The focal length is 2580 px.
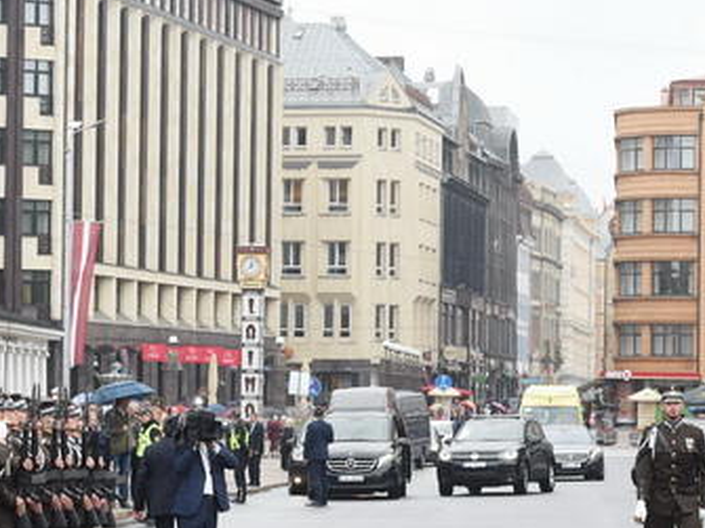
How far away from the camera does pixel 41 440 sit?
19219 mm

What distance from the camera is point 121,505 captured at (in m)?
45.9

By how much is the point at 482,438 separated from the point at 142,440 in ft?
38.0

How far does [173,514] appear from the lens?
21905 millimetres

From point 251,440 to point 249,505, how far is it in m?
9.74

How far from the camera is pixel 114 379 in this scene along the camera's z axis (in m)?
70.6

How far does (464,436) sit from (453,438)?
0.75m

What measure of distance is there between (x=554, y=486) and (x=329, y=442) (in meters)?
11.2

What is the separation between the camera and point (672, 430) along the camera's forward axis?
20.2m

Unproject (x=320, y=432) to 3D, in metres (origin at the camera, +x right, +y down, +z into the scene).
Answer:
(-0.60, 3.20, 48.88)

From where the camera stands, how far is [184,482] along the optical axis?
2204 cm

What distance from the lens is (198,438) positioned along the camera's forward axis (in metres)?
22.1

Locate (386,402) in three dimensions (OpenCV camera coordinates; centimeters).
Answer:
(90, 370, 6860)

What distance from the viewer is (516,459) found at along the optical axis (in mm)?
52678

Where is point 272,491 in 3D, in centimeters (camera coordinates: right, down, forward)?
(-188, 533, 6033)

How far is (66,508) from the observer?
63.9 feet
